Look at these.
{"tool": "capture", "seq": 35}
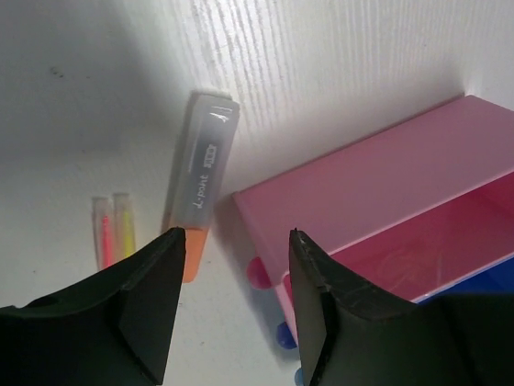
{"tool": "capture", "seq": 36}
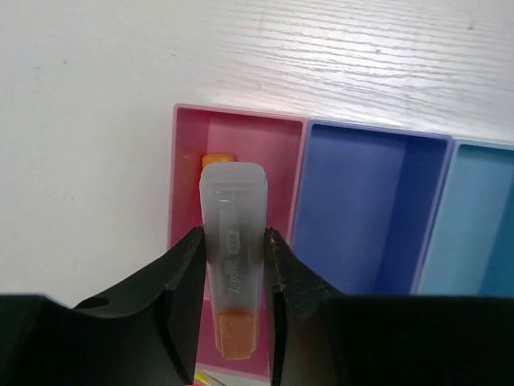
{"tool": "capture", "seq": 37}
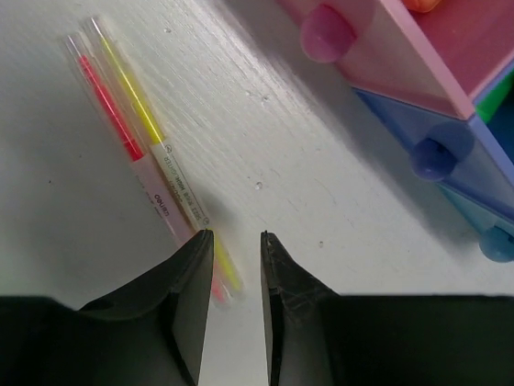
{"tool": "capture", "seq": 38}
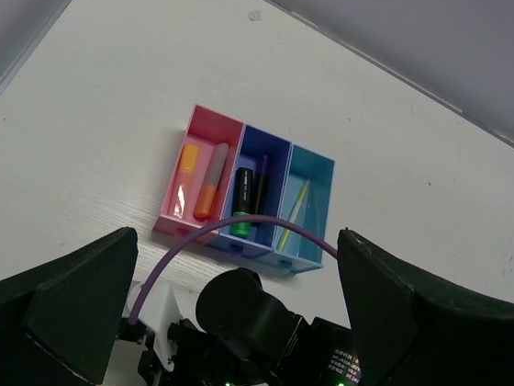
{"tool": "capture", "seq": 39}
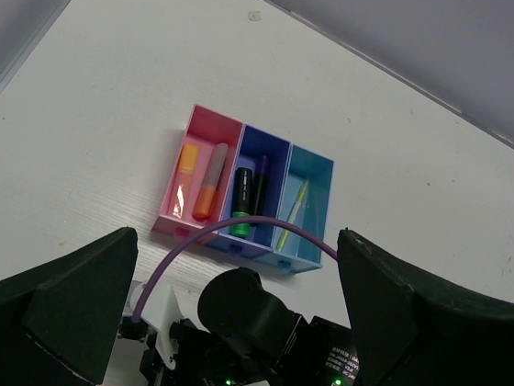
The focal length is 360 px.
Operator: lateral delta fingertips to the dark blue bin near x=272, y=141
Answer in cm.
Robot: right: 3.9 cm
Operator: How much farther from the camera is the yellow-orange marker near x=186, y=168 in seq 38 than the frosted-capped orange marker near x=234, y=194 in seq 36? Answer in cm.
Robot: 38.6 cm
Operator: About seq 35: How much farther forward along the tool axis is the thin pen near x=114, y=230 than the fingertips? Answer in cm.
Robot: approximately 3.3 cm
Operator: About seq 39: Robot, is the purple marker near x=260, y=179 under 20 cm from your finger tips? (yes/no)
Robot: no
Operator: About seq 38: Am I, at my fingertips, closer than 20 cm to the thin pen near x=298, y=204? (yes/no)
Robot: no
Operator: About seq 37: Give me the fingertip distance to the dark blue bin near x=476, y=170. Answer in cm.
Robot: approximately 9.7 cm
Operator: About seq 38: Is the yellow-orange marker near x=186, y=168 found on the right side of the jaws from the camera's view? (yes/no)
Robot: no
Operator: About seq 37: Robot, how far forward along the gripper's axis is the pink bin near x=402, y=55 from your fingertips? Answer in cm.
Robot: approximately 1.6 cm
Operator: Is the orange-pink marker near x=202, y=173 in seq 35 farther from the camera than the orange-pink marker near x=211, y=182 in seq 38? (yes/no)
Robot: no
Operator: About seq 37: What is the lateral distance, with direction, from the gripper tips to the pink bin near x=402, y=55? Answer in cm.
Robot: right: 5.0 cm
